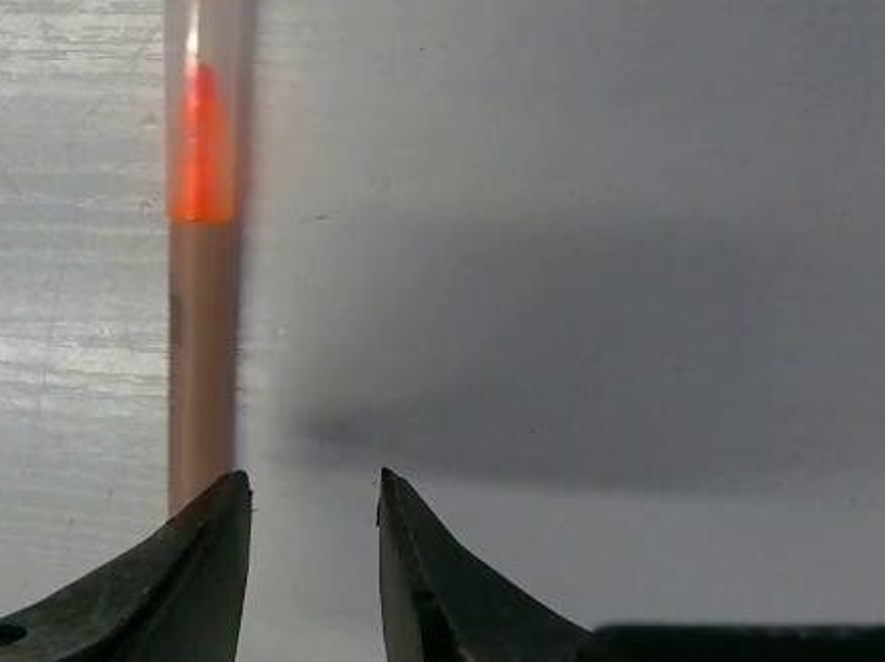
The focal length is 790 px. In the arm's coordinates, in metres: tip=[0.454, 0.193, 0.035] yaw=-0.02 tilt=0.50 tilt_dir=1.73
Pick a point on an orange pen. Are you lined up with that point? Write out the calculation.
Orange pen: pixel (209, 21)
Spot straight below the gripper: (323, 450)
Gap right in the picture ~ -0.019 m
Gap up in the picture ~ 0.083 m
Picture right, in the arm's axes = (cos(yaw), sin(yaw)) = (cos(-0.02), sin(-0.02)) = (1.000, -0.020)
Picture up, in the arm's axes = (-sin(yaw), cos(yaw)) = (0.020, 1.000)
Move = gap right * picture right + gap up * picture up = -0.019 * (1.000, -0.020) + 0.083 * (0.020, 1.000) = (-0.017, 0.083) m
New position = tip + move = (0.454, 0.193) + (-0.017, 0.083) = (0.437, 0.276) m
Length of the move = sqrt((-0.017)**2 + 0.083**2) = 0.085 m
Lined up (within 0.02 m)? 0.085 >= 0.02, so no
